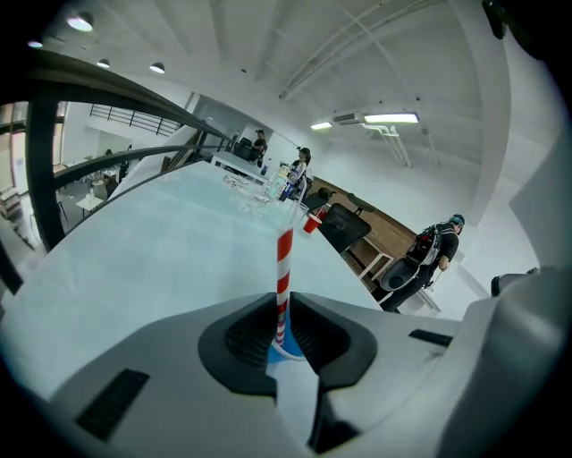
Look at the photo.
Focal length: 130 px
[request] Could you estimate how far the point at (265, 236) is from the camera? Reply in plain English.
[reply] The point at (265, 236) lies at roughly 438 millimeters from the camera.
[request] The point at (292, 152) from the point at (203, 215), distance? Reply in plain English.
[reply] The distance separating the point at (292, 152) and the point at (203, 215) is roughly 6305 millimeters.
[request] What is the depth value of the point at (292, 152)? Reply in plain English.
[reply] The distance from the camera to the point at (292, 152) is 5671 millimeters.
